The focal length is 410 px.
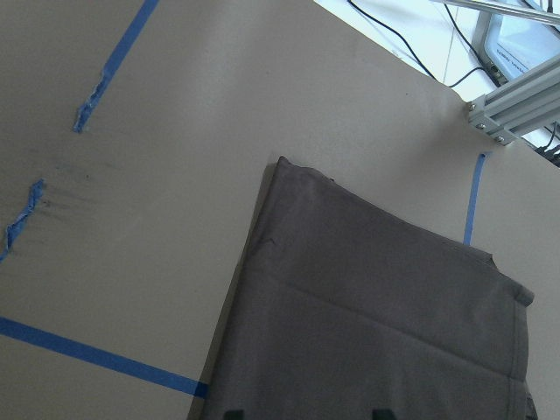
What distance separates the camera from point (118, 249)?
0.305 meters

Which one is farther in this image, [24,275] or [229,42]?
[229,42]

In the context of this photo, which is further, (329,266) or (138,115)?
(329,266)

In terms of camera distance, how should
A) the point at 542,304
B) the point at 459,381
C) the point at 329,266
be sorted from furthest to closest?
1. the point at 542,304
2. the point at 459,381
3. the point at 329,266

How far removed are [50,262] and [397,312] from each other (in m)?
0.302

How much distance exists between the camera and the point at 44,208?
291mm

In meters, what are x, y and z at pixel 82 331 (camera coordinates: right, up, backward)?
(-0.138, -0.083, -0.283)

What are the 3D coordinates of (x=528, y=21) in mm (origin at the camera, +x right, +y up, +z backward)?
(470, 363, -768)

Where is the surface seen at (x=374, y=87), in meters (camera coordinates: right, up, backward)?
(0.104, 0.139, -0.454)

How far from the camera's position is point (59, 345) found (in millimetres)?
275

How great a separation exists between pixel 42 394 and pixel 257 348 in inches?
5.97

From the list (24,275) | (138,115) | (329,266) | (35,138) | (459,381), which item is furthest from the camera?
(459,381)

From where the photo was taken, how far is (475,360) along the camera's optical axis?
41.9cm

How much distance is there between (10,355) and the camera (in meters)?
0.263

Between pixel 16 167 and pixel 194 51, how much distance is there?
0.180 m

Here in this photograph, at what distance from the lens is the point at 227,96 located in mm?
375

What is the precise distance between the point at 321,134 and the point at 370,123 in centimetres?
6.6

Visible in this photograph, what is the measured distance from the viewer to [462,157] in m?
0.487

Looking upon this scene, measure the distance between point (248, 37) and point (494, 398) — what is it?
444 millimetres

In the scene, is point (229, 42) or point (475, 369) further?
point (475, 369)

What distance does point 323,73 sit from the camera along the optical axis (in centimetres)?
42.8

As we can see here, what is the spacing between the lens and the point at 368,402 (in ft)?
1.176

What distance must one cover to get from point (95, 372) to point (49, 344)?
0.036 metres
